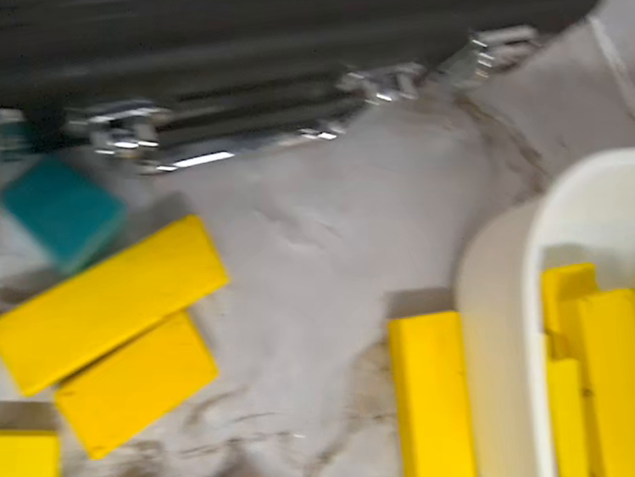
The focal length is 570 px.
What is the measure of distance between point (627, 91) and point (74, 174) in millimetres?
288

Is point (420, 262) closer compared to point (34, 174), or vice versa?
point (34, 174)

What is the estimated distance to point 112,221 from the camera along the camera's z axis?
0.631ft

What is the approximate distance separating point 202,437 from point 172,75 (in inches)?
5.21

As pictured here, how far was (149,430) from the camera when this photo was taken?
0.22 metres

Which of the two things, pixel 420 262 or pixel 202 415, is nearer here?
pixel 202 415

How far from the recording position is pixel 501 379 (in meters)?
0.24

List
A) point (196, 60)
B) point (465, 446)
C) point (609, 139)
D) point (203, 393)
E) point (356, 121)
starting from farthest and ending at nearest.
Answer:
1. point (609, 139)
2. point (356, 121)
3. point (465, 446)
4. point (203, 393)
5. point (196, 60)

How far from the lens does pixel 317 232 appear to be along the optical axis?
262 millimetres

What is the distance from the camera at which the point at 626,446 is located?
10.52 inches

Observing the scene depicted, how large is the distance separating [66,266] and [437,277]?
17.0cm

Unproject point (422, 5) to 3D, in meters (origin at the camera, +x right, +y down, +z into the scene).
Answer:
(0.035, -0.074, 0.223)

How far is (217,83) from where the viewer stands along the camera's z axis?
202mm

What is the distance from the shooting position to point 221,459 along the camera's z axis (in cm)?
23.0

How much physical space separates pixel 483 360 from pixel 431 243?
0.06 m

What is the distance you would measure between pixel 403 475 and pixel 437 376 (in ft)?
0.16

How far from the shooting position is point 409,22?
22.1 centimetres

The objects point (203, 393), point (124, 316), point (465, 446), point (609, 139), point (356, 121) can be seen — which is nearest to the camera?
point (124, 316)

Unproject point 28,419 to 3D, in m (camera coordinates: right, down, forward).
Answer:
(-0.114, 0.066, 0.205)

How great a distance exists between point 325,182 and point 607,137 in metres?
0.16

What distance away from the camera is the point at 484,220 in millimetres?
296

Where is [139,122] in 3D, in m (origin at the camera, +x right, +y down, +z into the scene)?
(-0.062, -0.035, 0.198)
